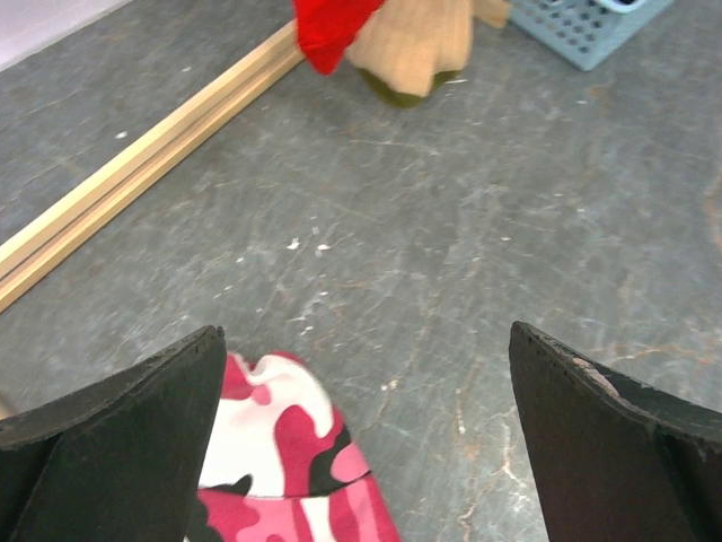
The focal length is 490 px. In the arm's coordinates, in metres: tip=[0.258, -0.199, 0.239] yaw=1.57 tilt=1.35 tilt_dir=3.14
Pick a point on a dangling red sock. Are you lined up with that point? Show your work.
Dangling red sock: at (323, 38)
Where the gripper would land if it went straight down: (361, 440)
Offset right in the picture ≈ -0.021 m
Offset up in the picture ≈ 0.157 m
Picture right, in the arm's axes = (cos(yaw), sin(yaw)) = (cos(1.57), sin(1.57)) = (0.001, 1.000)
Picture up, in the arm's axes = (-sin(yaw), cos(yaw)) = (-1.000, 0.001)
Move = offset right × picture right + offset up × picture up = -0.021 × (0.001, 1.000) + 0.157 × (-1.000, 0.001) = (-0.157, -0.021) m
New position = tip + move = (0.258, -0.199) + (-0.157, -0.021) = (0.101, -0.220) m
Distance to move = √((-0.157)² + (-0.021)²) = 0.158 m
Lined up (within 0.02 m)? 0.158 ≥ 0.02, so no
